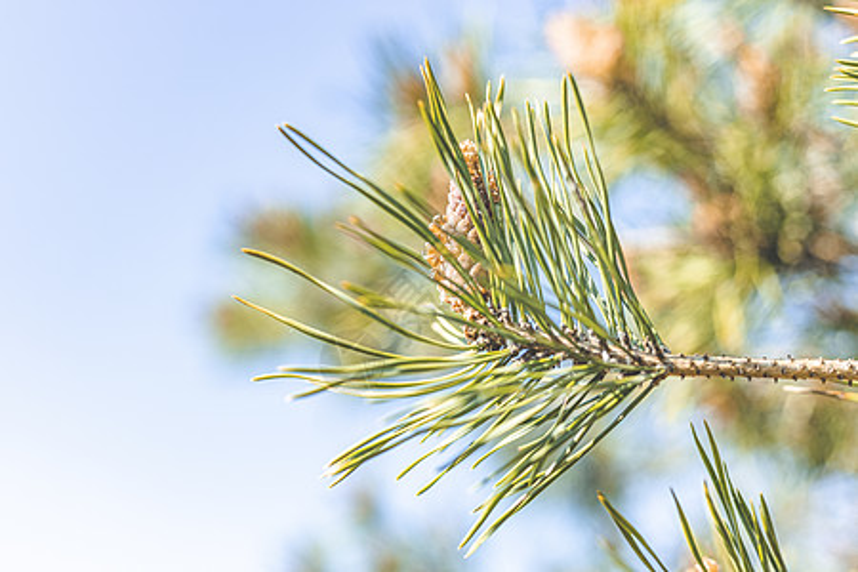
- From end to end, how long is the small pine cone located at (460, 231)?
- 4.0 cm
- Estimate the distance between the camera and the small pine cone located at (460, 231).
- 25.2 cm
